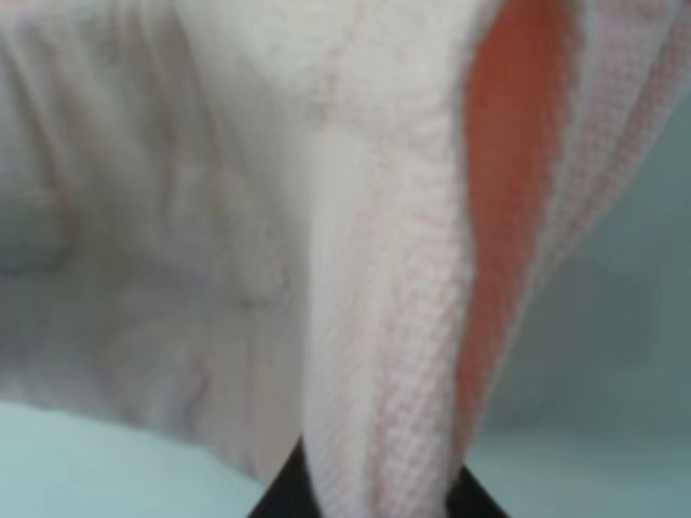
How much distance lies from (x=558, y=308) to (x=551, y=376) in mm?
17

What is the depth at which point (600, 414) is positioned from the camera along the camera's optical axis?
15.6 centimetres

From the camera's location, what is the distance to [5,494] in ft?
0.715

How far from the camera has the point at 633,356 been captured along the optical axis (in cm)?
15.0

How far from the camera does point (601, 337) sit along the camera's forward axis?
150 mm

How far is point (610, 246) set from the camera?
0.470ft

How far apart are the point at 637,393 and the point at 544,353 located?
0.073 feet

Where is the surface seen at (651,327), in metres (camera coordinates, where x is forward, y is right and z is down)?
(0.147, 0.067, 0.015)

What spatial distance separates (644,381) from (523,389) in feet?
0.087

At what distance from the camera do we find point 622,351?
0.493 ft

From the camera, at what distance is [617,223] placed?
0.464 feet

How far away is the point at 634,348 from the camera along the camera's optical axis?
14.9cm

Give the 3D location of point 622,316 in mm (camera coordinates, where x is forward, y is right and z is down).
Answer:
(148, 61, 12)

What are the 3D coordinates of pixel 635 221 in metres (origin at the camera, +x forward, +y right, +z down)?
(0.140, 0.061, -0.008)

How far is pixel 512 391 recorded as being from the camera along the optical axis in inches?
6.31
